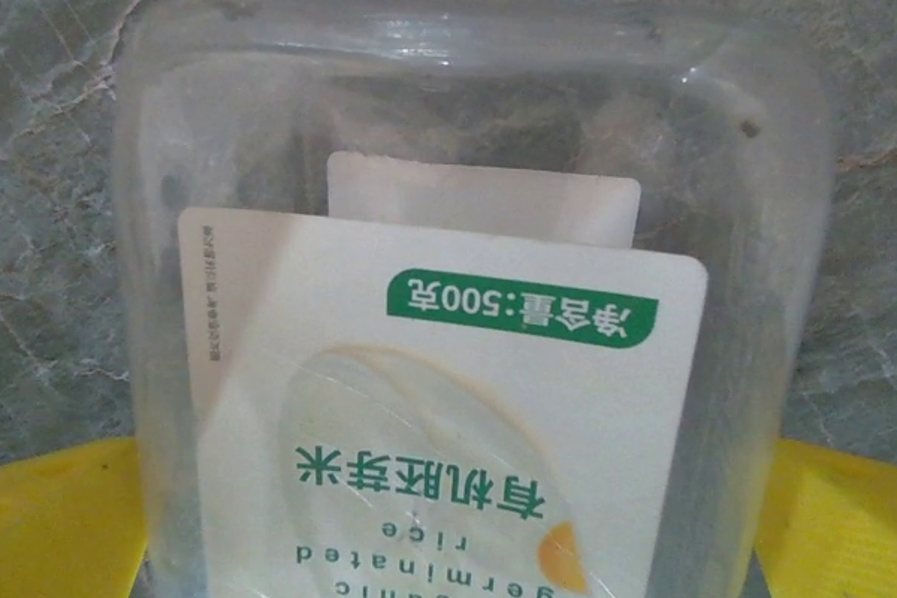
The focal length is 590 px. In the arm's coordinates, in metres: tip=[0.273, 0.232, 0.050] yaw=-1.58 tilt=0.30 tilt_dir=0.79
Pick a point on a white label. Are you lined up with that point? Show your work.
White label: pixel (438, 410)
Spot straight below the gripper: (449, 464)
Error right in the image ≈ 0.003 m
Error up in the image ≈ 0.020 m
Image right, in the arm's axes = (cos(yaw), sin(yaw)) = (cos(-1.58), sin(-1.58)) = (-0.009, -1.000)
Image up, in the arm's axes = (-sin(yaw), cos(yaw)) = (1.000, -0.009)
Move = error right × image right + error up × image up = 0.003 × (-0.009, -1.000) + 0.020 × (1.000, -0.009) = (0.020, -0.003) m
Goal = tip + move = (0.273, 0.232) + (0.020, -0.003) = (0.293, 0.229) m
Length of the move = √(0.020² + (-0.003)²) = 0.02022 m
Lined up (within 0.02 m)? 0.02022 ≥ 0.02, so no
